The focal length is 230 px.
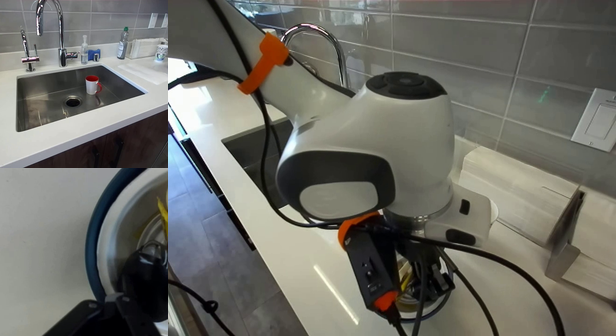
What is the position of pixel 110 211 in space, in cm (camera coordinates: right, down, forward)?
(1.8, -2.8, 15.7)

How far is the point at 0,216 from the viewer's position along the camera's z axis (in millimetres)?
239

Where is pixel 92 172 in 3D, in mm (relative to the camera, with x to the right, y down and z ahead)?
(8, -72, 209)

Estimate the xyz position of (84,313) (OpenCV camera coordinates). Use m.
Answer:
(0.000, 0.030, 0.112)

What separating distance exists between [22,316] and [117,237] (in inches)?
6.81

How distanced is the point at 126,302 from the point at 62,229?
132mm

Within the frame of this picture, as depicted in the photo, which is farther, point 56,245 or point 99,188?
point 56,245

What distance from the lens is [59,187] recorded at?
21.9 cm

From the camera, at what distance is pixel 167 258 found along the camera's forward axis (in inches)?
6.04

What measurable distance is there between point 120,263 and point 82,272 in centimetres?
7.3

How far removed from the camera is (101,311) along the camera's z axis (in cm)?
11.5

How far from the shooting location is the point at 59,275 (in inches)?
9.96

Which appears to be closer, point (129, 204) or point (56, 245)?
point (129, 204)

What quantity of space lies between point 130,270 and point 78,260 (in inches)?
3.53

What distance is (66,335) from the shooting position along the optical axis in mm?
96

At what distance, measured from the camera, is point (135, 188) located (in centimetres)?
14.9

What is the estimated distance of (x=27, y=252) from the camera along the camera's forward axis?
249 millimetres

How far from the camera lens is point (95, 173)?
20.9 cm

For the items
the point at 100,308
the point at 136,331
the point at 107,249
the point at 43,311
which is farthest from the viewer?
the point at 43,311

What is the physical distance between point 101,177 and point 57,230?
2.69 inches

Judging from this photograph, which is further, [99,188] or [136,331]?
[99,188]

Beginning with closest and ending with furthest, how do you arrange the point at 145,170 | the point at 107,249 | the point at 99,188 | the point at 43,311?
the point at 145,170, the point at 107,249, the point at 99,188, the point at 43,311

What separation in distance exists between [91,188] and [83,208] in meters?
0.020
